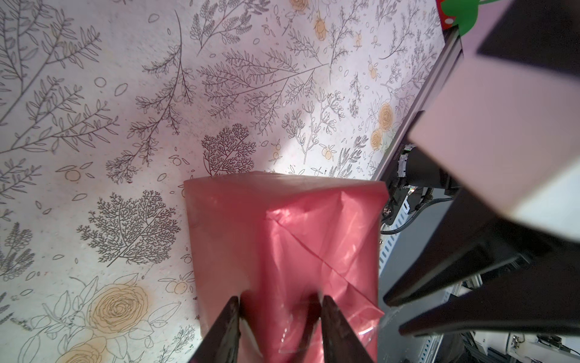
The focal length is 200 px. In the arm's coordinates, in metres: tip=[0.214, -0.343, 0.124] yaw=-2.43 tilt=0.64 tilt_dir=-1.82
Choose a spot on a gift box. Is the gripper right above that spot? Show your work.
Gift box: pixel (285, 233)
Where the gripper would land: (279, 308)
Error right in the picture ≈ -0.006 m (as if seen from straight overhead; perspective puts the point's pixel right of the landing spot)
Error up in the picture ≈ 0.038 m
Picture right, in the arm's axes = (cos(yaw), sin(yaw)) = (cos(-2.43), sin(-2.43)) = (-0.757, -0.653)
Picture up, in the arm's axes = (-sin(yaw), cos(yaw)) = (0.653, -0.757)
Move = error right × picture right + error up × picture up = -0.006 × (-0.757, -0.653) + 0.038 × (0.653, -0.757) = (0.029, -0.025) m
New position = tip + move = (0.214, -0.343) + (0.029, -0.025) = (0.243, -0.368) m
Distance to move = √(0.029² + (-0.025)²) = 0.038 m
Lined up (within 0.02 m)? 0.038 ≥ 0.02, so no
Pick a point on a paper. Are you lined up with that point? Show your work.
Paper: pixel (149, 95)
Where the gripper would land: (279, 308)
Error right in the picture ≈ -0.044 m
Error up in the picture ≈ 0.112 m
Picture right, in the arm's axes = (cos(yaw), sin(yaw)) = (cos(-2.43), sin(-2.43)) = (-0.757, -0.653)
Picture up, in the arm's axes = (-sin(yaw), cos(yaw)) = (0.653, -0.757)
Move = error right × picture right + error up × picture up = -0.044 × (-0.757, -0.653) + 0.112 × (0.653, -0.757) = (0.106, -0.056) m
New position = tip + move = (0.214, -0.343) + (0.106, -0.056) = (0.320, -0.399) m
Distance to move = √(0.106² + (-0.056)²) = 0.120 m
Lined up (within 0.02 m)? 0.120 ≥ 0.02, so no
